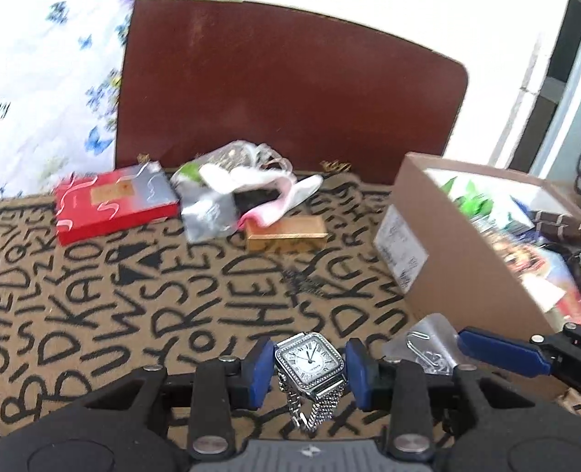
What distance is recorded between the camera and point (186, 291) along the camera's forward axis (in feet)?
0.966

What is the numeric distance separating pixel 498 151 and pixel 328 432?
67.5 centimetres

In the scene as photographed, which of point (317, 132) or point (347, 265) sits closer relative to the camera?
point (347, 265)

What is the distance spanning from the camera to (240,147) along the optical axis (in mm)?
394

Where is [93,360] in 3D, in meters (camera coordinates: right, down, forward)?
(-0.153, 0.092, 0.218)

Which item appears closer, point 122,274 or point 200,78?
point 122,274

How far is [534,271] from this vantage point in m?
0.235

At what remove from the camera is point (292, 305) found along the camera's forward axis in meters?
0.302

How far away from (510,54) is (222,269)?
644 millimetres

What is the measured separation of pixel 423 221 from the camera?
11.88 inches

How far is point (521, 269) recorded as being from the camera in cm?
23.6

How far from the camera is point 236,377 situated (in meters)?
0.097

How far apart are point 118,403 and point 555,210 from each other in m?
0.563

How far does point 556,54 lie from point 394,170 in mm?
586

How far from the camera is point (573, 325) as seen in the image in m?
0.143

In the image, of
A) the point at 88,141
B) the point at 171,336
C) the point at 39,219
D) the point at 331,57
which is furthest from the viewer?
the point at 331,57

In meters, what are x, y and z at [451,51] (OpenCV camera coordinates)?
(0.262, -0.316, 0.468)

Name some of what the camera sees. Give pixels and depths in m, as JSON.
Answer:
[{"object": "cardboard box", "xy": [467, 273], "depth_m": 0.249}, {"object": "lettered tablecloth", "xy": [86, 319], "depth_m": 0.246}, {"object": "silver watch", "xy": [310, 362], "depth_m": 0.137}]
